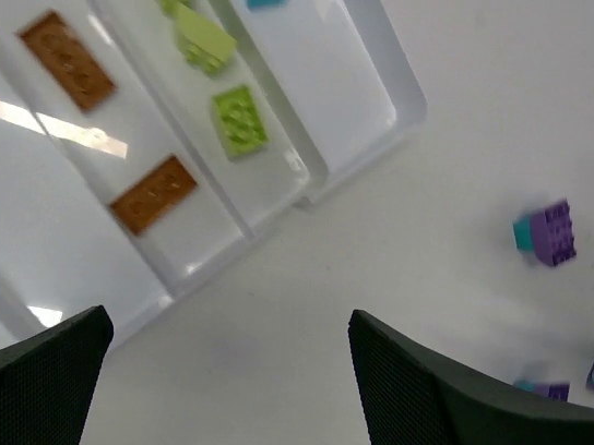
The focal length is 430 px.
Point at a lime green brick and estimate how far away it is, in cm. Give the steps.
Location: (241, 133)
Endpoints: (226, 92), (249, 151)
Size in the image = sqrt((249 - 226)^2 + (151 - 92)^2) = 63 px
Actual size ≈ 4.6 cm
Depth = focal length * actual size / size in the image = 430 * 4.6 / 63 = 31.4 cm
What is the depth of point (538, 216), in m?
0.415
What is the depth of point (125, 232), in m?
0.332
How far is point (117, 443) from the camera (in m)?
0.359
